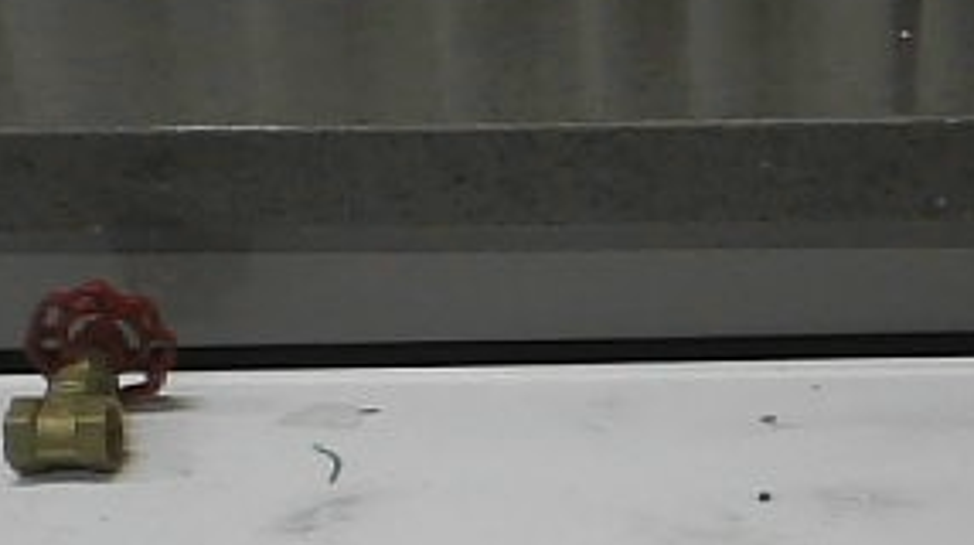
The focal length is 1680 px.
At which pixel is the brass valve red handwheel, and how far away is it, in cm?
(100, 349), 60.0 cm
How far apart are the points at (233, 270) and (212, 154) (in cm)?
5.0
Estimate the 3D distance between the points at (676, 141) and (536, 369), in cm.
10.5
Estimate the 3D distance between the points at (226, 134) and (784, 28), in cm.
75.9
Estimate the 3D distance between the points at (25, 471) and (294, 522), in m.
0.102
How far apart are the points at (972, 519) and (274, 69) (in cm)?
88.4
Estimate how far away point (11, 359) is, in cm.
66.5
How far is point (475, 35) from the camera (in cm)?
124.5
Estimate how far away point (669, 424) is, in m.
0.611
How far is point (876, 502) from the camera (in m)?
0.546
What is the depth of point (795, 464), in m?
0.573
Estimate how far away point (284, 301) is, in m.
0.657
